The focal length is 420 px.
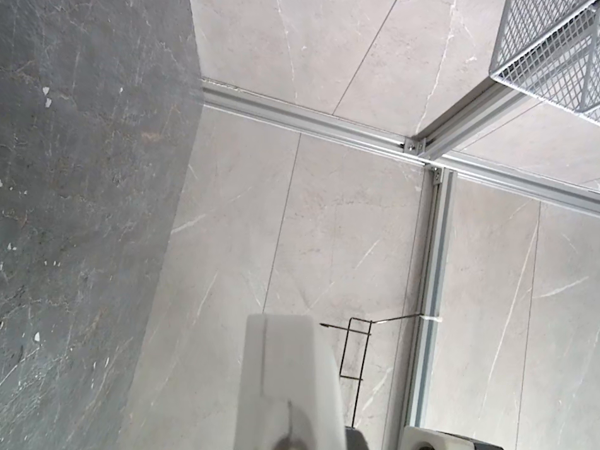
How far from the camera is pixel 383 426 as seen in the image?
2.494ft

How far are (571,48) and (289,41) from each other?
0.345m

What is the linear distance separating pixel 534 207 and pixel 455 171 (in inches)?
7.62

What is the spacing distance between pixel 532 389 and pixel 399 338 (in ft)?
0.913

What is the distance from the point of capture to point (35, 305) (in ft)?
0.879

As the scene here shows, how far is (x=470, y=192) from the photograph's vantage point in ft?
2.740

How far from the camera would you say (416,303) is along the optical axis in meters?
0.795

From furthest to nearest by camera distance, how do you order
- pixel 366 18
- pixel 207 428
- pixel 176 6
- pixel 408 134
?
pixel 408 134, pixel 207 428, pixel 366 18, pixel 176 6

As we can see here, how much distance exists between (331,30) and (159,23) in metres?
0.235

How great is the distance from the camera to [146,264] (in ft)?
1.854

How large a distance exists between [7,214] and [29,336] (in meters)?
0.093

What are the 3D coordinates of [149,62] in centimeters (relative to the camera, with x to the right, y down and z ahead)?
(-13.5, -13.7, 38.2)

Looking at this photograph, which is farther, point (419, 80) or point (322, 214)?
point (322, 214)

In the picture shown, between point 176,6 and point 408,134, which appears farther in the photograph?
point 408,134

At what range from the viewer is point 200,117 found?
0.774 m

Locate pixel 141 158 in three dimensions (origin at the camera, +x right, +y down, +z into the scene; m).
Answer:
(-0.158, -0.062, 0.422)

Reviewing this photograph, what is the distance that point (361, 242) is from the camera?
2.615 ft

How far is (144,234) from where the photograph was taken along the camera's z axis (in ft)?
1.691

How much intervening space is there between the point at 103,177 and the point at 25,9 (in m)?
0.155

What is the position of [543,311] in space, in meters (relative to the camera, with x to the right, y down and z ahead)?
(0.481, 0.159, 0.833)

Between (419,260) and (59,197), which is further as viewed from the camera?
(419,260)

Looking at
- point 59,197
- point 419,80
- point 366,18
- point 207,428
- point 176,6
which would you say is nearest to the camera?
point 59,197

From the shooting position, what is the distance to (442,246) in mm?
791
